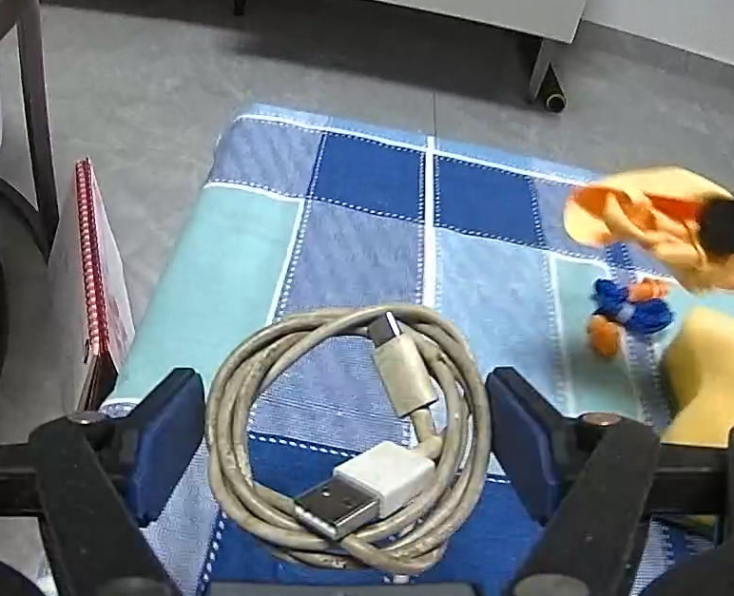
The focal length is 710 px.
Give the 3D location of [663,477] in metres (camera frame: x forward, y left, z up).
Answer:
(0.094, -0.043, -0.027)

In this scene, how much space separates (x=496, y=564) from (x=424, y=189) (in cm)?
20.8

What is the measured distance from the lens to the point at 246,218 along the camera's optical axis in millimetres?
328

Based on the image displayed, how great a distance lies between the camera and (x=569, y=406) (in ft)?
0.921

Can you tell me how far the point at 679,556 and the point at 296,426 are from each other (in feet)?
0.498

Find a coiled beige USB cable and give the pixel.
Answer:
(349, 431)

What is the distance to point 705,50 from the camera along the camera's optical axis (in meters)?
1.560

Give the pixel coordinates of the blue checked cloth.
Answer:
(377, 183)

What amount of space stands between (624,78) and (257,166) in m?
1.399

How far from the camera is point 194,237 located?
0.312 meters

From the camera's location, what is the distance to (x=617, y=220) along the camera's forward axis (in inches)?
8.78

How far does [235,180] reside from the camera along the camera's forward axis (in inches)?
13.69

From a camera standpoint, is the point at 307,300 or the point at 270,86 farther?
the point at 270,86

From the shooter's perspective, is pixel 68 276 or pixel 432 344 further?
pixel 68 276

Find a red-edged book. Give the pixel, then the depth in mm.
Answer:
(97,278), 562 mm

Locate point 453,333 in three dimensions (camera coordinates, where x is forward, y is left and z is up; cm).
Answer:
(16.3, -2.0, -0.8)

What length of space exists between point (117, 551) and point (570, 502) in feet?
0.176

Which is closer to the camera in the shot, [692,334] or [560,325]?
[692,334]

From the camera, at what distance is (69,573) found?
0.213 feet

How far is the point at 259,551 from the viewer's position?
8.39 inches
